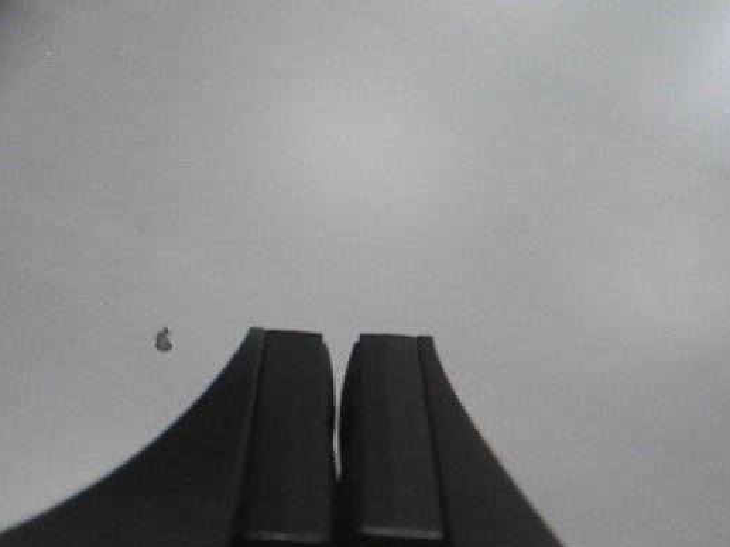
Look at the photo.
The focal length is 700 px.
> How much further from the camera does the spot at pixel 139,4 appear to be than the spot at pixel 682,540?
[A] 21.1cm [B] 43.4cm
A
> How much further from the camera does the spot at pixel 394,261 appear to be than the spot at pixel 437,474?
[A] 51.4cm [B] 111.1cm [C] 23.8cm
B
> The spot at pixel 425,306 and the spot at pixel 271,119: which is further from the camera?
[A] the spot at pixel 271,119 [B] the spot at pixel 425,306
A
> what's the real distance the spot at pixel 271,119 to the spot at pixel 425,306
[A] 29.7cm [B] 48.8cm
B
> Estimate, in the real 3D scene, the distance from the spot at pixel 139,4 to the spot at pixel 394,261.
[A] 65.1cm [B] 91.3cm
A
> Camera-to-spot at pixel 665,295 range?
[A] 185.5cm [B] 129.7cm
B
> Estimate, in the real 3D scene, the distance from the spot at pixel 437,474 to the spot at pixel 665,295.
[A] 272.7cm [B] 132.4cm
B
